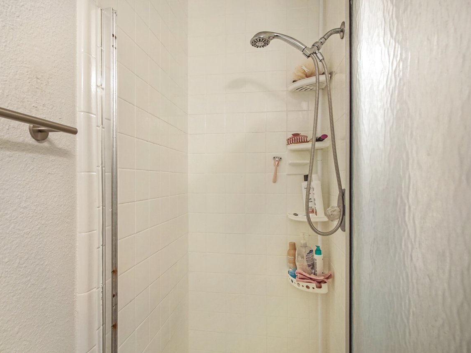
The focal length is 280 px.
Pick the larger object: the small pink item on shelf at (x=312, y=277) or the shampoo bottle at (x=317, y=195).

the shampoo bottle

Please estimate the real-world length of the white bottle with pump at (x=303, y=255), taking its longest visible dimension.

0.22 m

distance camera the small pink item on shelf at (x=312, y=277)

1.46 m

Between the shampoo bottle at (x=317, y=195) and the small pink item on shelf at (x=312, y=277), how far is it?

0.43 m

